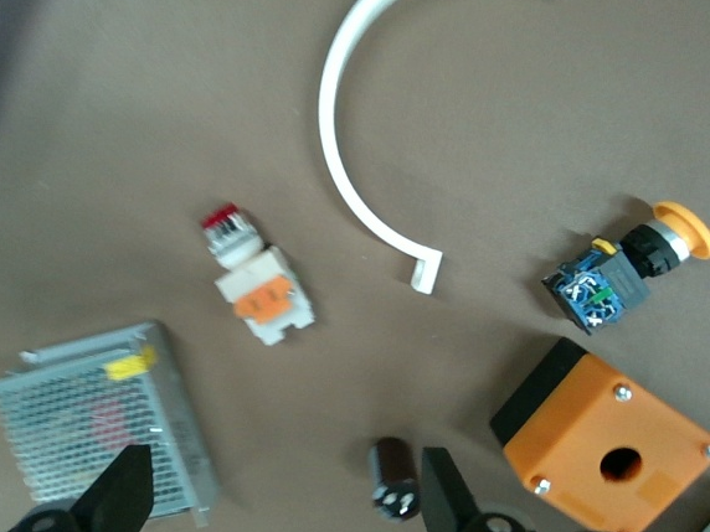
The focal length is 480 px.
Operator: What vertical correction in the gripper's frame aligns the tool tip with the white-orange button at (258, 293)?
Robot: Up by 5.3 centimetres.
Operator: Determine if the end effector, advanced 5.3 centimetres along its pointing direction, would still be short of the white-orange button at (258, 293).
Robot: Yep.
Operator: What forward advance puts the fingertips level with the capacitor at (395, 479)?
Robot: Around 10.9 centimetres.
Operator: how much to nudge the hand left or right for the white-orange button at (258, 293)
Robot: Left by 2.2 centimetres.
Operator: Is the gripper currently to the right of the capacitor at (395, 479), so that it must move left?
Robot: Nope.
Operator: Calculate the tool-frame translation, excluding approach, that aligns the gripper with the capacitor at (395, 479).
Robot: Right by 5.6 centimetres and down by 5.5 centimetres.
